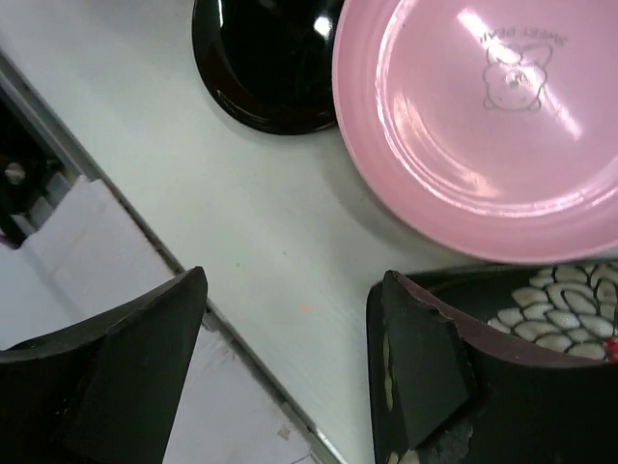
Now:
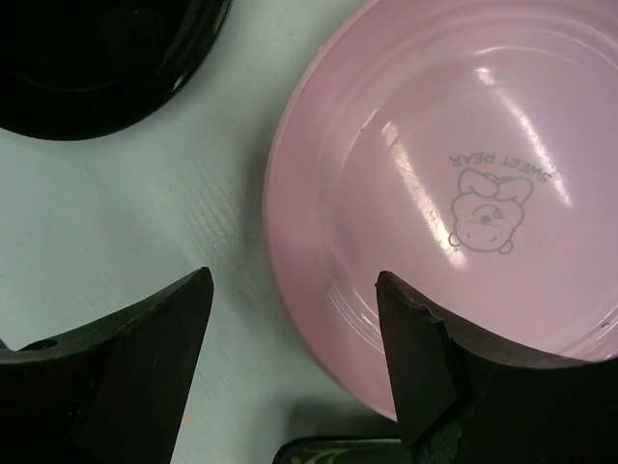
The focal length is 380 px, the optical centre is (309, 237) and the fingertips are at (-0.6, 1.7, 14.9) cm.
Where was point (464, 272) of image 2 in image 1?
[499, 130]
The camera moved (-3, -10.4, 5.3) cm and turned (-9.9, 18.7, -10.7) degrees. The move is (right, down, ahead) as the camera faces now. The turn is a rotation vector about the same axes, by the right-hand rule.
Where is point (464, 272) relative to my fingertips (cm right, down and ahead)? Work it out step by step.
Same point in image 1: (499, 130)
Lens distortion: small
Without the rotation = (499, 130) rotated by (9.9, -18.7, 10.7) degrees = (389, 96)
Disparity in y = 96 - 272 = -176 px
Pixels from centre = 96 - 237 = -141 px
Depth = (focal length · move down - pixels from centre · move ahead) / disparity = (380 · (-10.4) - (-141) · 5.3) / (-176) = (-3952 - (-747.3)) / (-176) = -3204.7 / (-176) = 18.2 cm
Right of the camera = (x - centre x) · depth / focal length = (464 - 309) · 18.2 / 380 = 7.4 cm
Down from the camera = (y - centre y) · depth / focal length = (272 - 237) · 18.2 / 380 = 1.7 cm
From the fingertips = (right, down, depth) - fingertips = (7.4, 1.7, 18.2) - (-0.6, 1.7, 14.9) = (8.0, 0.0, 3.3) cm
Between the fingers? no
